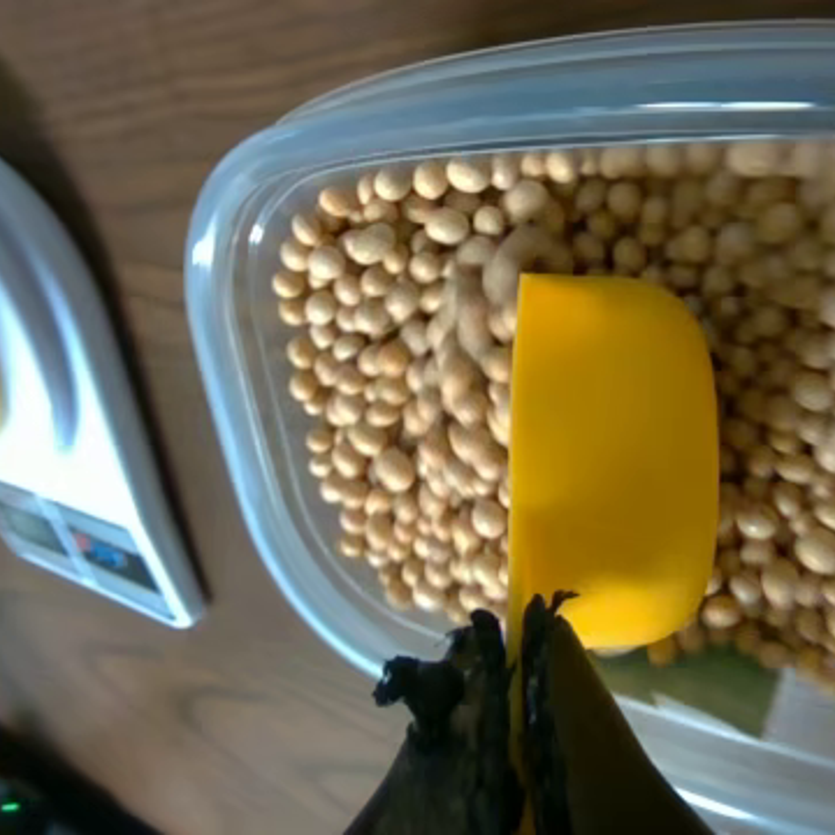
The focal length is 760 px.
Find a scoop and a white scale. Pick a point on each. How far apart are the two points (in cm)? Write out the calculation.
Scoop: pixel (615, 441), depth: about 11.4 cm
White scale: pixel (63, 478), depth: about 32.7 cm
Gap across the image: about 20.7 cm
Depth gap = 32.7 - 11.4 = 21.3 cm
Straight-line distance = sqrt(gap across the image^2 + depth gap^2) = sqrt(20.7^2 + 21.3^2) = 29.7 cm
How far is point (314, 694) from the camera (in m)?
0.334
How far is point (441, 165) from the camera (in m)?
0.129
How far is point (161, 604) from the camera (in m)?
0.343
